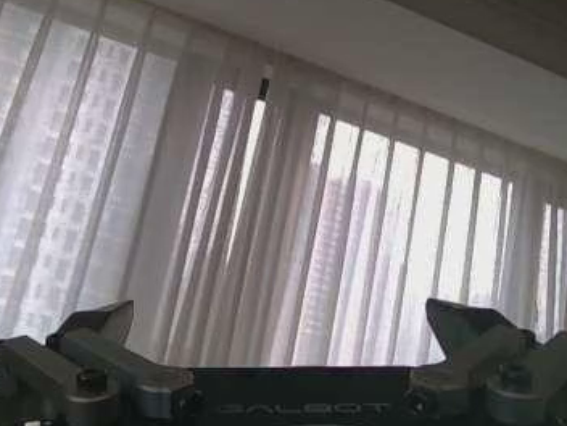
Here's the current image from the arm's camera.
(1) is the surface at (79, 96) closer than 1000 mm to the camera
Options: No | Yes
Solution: No
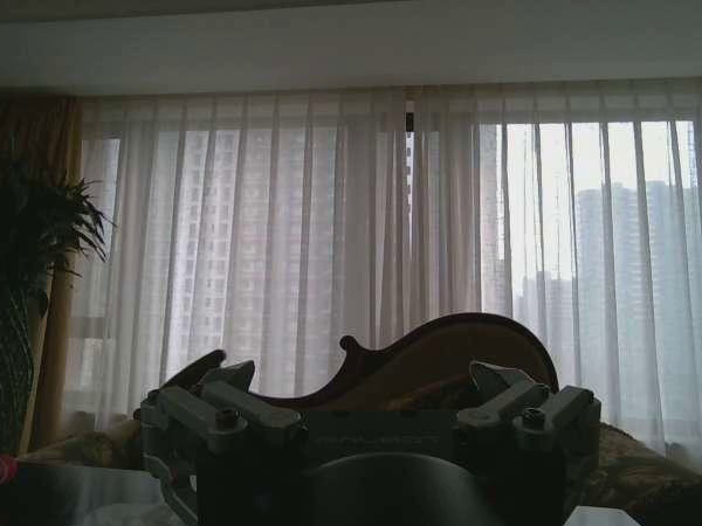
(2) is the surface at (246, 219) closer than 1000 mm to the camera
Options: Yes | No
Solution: No
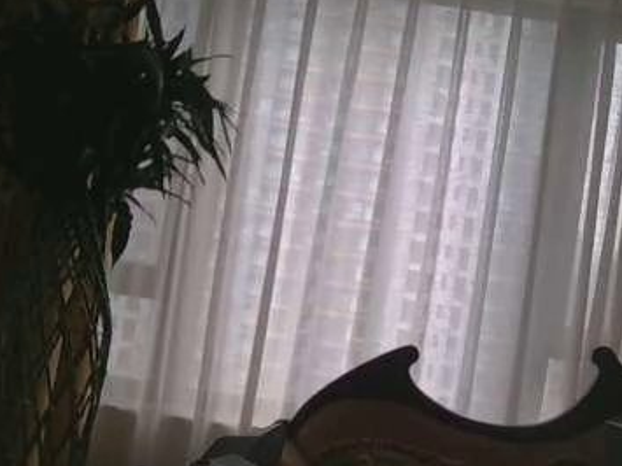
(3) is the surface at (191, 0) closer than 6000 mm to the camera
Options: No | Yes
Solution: Yes
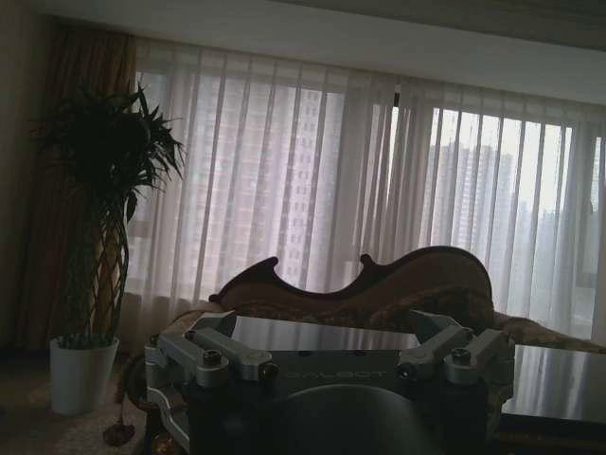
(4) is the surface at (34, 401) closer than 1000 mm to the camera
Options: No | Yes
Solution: No
